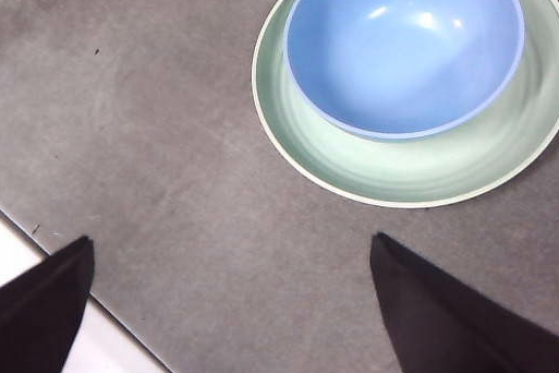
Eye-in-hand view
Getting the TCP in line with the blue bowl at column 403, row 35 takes 123 mm to the right and 9 mm up.
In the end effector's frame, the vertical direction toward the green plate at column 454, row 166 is down.
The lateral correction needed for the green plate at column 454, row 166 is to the right.
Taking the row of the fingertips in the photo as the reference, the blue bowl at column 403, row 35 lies above it.
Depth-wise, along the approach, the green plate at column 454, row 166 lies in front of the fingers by 178 mm.
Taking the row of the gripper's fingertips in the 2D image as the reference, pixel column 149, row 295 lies below it.
